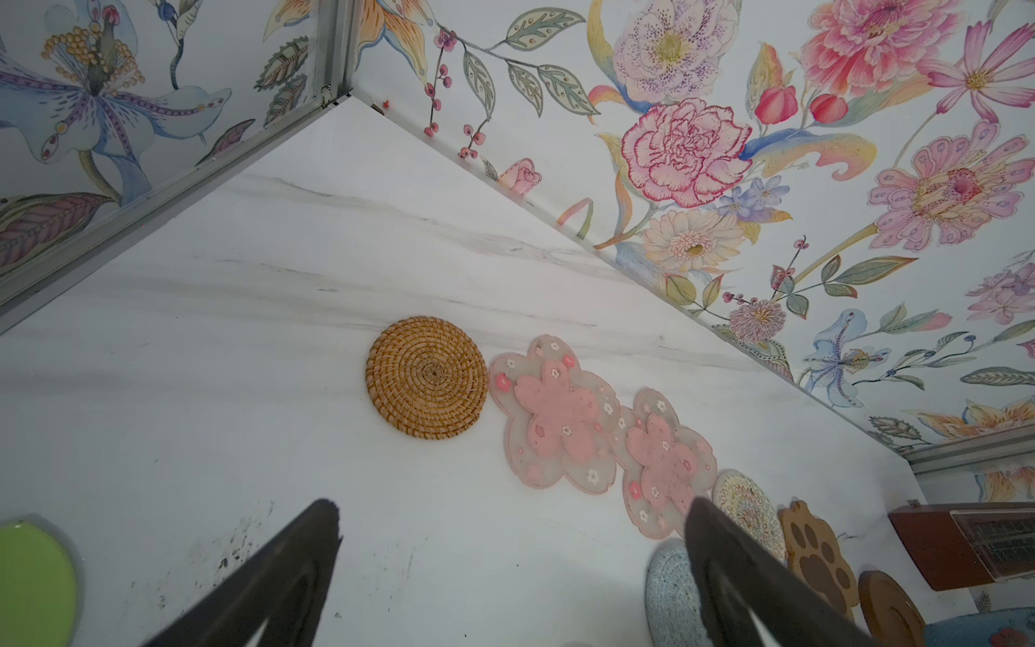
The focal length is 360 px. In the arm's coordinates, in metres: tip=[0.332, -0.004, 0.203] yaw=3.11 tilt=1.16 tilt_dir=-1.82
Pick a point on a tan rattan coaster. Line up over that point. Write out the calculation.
Tan rattan coaster: at (428, 385)
Where the gripper would land: (374, 576)
Offset right in the picture ≈ 0.018 m
Offset up in the picture ≈ 0.128 m
Picture right, in the arm's axes = (cos(yaw), sin(yaw)) = (cos(3.11), sin(3.11)) = (-1.000, 0.032)
Picture up, in the arm's axes = (-sin(yaw), cos(yaw)) = (-0.032, -1.000)
Move = offset right × picture right + offset up × picture up = 0.018 × (-1.000, 0.032) + 0.128 × (-0.032, -1.000) = (-0.022, -0.127) m
Goal = tip + move = (0.332, -0.004) + (-0.022, -0.127) = (0.310, -0.131) m
Distance to move = √((-0.022)² + (-0.127)²) = 0.129 m
Lined up to begin with (within 0.02 m)? 0.129 ≥ 0.02, so no
